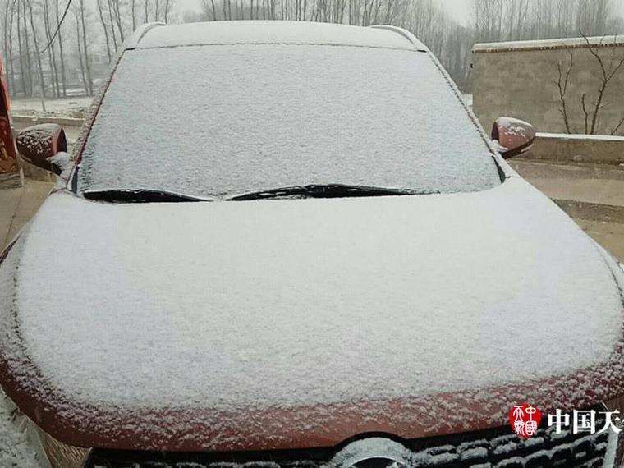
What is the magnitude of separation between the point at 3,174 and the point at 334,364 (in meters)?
6.74

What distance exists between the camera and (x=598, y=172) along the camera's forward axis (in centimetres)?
828

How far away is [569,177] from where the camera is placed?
804 cm

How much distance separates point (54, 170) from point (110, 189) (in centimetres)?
49

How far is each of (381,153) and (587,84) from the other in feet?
52.5

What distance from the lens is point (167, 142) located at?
2.25m

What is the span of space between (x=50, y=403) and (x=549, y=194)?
6654 mm

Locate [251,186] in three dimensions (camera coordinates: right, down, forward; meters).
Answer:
(-0.20, -0.15, 2.13)

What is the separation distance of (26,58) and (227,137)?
46643mm

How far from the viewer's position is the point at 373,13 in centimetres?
2733

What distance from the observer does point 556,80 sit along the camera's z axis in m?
16.6

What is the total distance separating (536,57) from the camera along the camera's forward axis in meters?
16.7

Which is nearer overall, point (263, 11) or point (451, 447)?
point (451, 447)

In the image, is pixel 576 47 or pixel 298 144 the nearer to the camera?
pixel 298 144

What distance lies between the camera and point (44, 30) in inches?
1279

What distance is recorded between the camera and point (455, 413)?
3.96 feet

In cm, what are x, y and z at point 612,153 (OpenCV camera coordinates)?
(395, -106, 859)

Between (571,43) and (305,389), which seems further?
(571,43)

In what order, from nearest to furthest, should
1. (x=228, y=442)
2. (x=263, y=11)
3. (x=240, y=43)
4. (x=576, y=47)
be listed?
1. (x=228, y=442)
2. (x=240, y=43)
3. (x=576, y=47)
4. (x=263, y=11)

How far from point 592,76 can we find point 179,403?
17.1 m

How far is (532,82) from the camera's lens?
16913 mm

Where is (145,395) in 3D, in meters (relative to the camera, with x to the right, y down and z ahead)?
(-0.31, 0.30, 1.23)

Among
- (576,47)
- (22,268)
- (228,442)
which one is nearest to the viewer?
(228,442)
